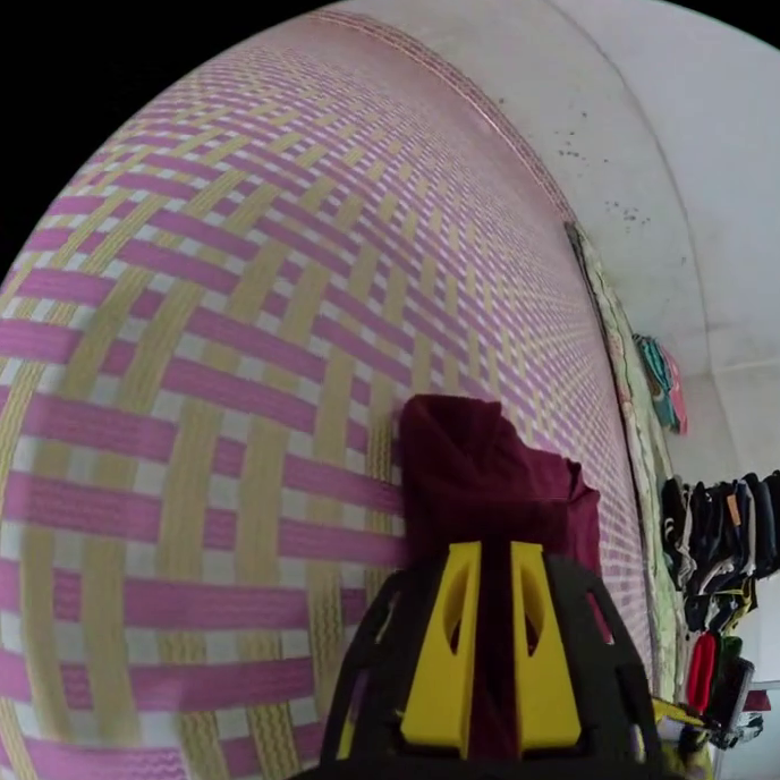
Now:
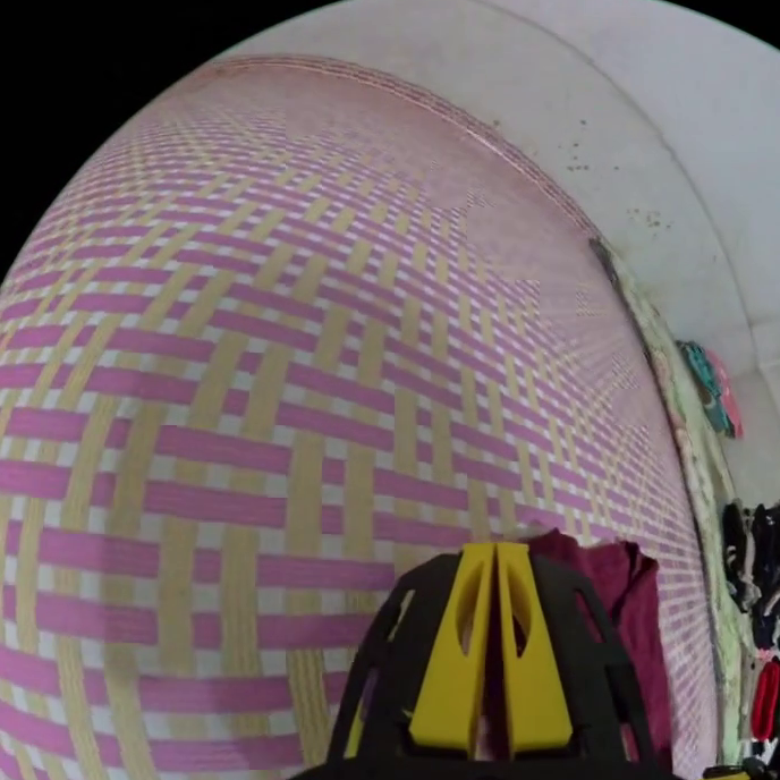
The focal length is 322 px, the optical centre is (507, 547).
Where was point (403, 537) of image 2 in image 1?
[347, 342]
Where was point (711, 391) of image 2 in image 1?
[661, 384]
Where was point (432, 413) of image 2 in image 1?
[397, 270]
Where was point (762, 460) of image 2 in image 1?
[703, 457]
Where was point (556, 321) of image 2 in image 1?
[520, 263]
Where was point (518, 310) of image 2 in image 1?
[488, 240]
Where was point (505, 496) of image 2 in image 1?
[453, 359]
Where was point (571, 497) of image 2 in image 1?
[518, 396]
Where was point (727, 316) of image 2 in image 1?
[686, 317]
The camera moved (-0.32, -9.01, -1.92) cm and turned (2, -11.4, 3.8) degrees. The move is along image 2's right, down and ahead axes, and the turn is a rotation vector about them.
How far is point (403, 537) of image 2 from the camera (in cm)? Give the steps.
Same point in image 1: (347, 342)
Lens distortion: too large to triangulate
Estimated depth ≈ 17.0 cm
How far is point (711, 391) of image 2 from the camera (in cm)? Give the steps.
Same point in image 1: (661, 384)
Lens distortion: too large to triangulate
Estimated depth ≈ 142.3 cm
